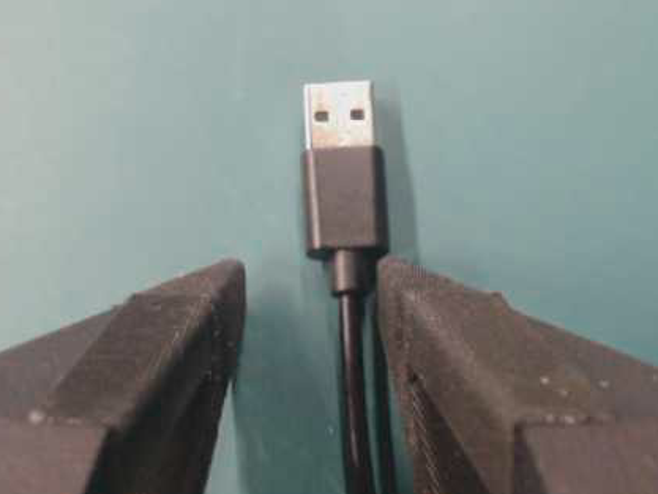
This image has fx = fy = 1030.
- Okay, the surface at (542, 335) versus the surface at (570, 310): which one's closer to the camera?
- The surface at (542, 335)
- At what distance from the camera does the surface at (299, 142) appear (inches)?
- 6.1 inches
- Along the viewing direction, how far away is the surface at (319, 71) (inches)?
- 6.3 inches
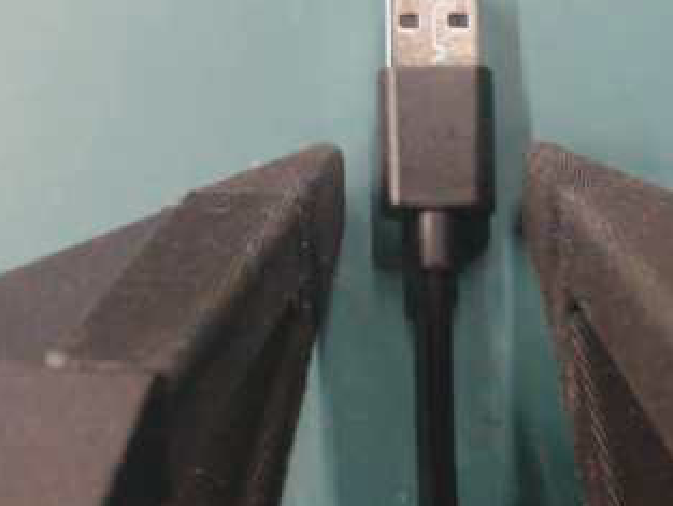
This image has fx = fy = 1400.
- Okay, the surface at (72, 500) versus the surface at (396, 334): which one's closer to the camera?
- The surface at (72, 500)
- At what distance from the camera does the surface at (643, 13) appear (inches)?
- 5.8 inches
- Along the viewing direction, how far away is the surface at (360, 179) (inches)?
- 5.7 inches
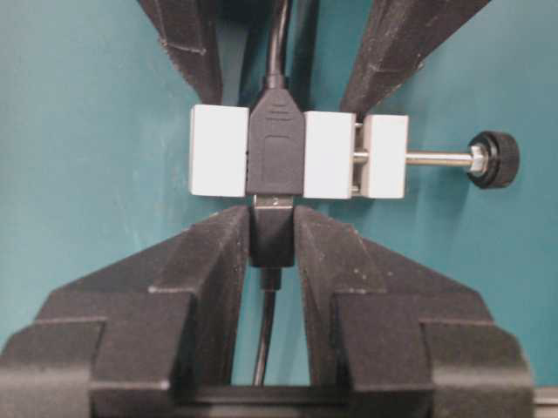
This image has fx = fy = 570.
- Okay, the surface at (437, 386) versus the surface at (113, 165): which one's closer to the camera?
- The surface at (437, 386)
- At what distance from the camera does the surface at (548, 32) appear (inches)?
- 7.5 inches
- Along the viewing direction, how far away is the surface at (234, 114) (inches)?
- 5.5 inches
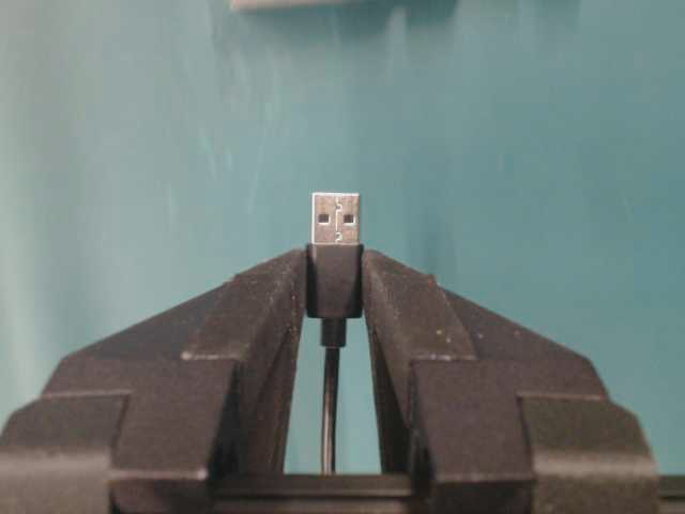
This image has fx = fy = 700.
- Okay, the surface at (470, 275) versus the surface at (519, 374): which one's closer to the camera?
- The surface at (519, 374)
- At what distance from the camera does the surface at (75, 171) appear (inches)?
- 7.0 inches
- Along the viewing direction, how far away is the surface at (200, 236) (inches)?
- 7.3 inches
